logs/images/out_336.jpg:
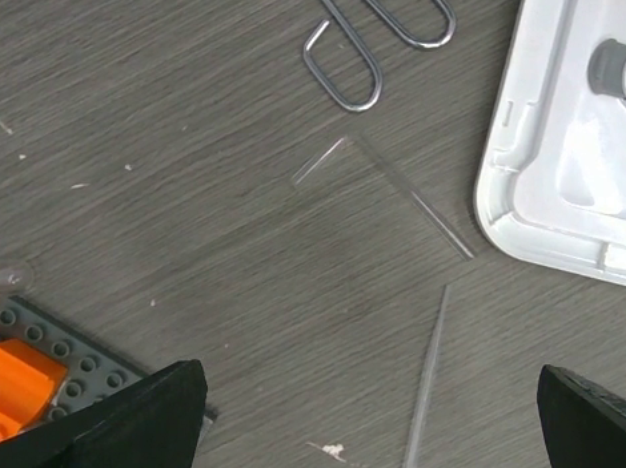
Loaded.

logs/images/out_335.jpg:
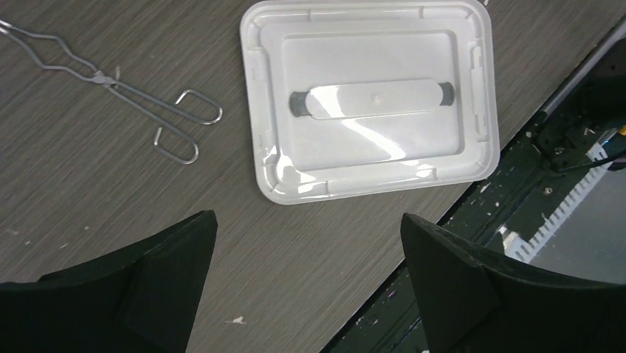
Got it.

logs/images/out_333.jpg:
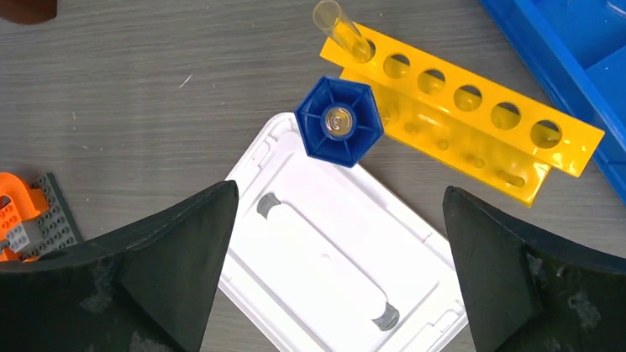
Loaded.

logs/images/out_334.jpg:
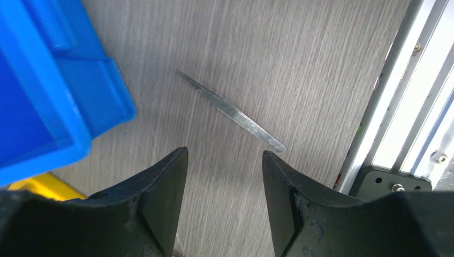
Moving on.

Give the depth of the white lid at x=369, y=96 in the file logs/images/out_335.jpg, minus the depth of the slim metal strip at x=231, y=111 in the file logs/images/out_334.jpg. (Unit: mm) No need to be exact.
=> 160 mm
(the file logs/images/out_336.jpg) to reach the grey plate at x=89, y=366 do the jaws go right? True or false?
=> False
